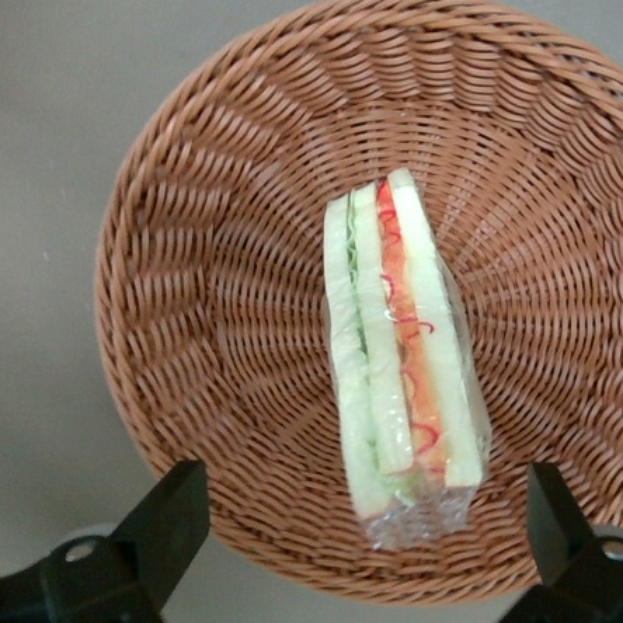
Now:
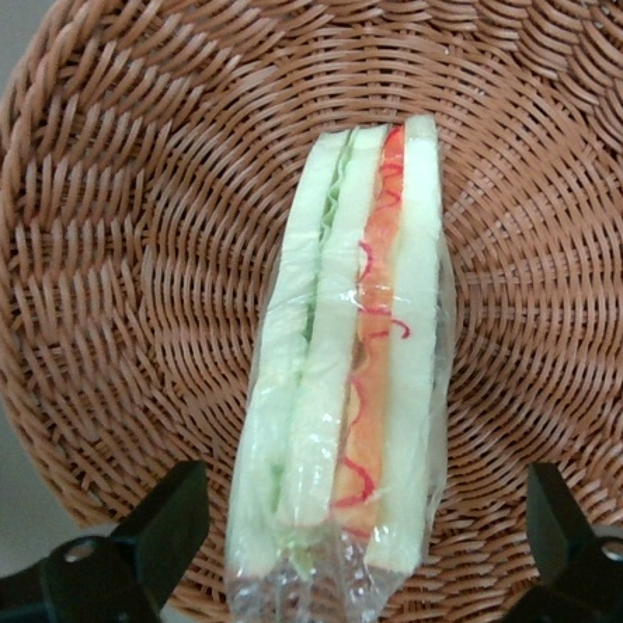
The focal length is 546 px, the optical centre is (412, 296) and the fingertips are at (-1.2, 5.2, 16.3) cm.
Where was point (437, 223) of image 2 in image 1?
[431, 247]
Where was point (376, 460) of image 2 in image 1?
[434, 416]
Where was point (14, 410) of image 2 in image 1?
[160, 470]
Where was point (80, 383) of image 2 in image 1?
[198, 438]
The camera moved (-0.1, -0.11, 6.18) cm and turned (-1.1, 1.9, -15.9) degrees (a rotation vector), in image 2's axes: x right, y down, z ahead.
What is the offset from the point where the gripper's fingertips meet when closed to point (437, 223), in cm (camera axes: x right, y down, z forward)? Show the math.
Same point in image 1: (431, 247)
Lens distortion: small
Corrected for the turn = (431, 247) rotated by (1.1, -1.9, 15.9) degrees = (427, 241)
Shift in y = 241 - 223 = 18 px
Pixels from centre = 241 - 296 = -55 px
Depth = (focal length · move down - pixels from centre · move ahead) / shift = (546 · (-0.11) - (-55) · 6.18) / 18 = (-60.06 - (-339.9)) / 18 = 279.84 / 18 = 15.5 cm
Right of the camera = (x - centre x) · depth / focal length = (437 - 412) · 15.5 / 546 = 0.7 cm
Down from the camera = (y - centre y) · depth / focal length = (223 - 296) · 15.5 / 546 = -2.1 cm
Offset = (right, down, depth) - fingertips = (0.7, -2.1, 15.5) - (-1.2, 5.2, 16.3) = (1.9, -7.3, -0.8) cm
If I closed now, would that point be between the fingertips? no
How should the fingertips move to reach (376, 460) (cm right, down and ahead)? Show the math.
Same point in image 1: (434, 416)
Lens distortion: small
Corrected for the turn = (434, 416) rotated by (1.1, -1.9, 15.9) degrees = (384, 404)
Shift in y = 404 - 460 = -56 px
Pixels from centre = 404 - 296 = 108 px
Depth = (focal length · move down - pixels from centre · move ahead) / shift = (546 · (-0.11) - 108 · 6.18) / (-56) = (-60.06 - 667.44) / (-56) = -727.5 / (-56) = 13.0 cm
Right of the camera = (x - centre x) · depth / focal length = (376 - 412) · 13.0 / 546 = -0.9 cm
Down from the camera = (y - centre y) · depth / focal length = (460 - 296) · 13.0 / 546 = 3.9 cm
Offset = (right, down, depth) - fingertips = (-0.9, 3.9, 13.0) - (-1.2, 5.2, 16.3) = (0.3, -1.3, -3.3) cm
If I closed now, would that point be between the fingertips? no
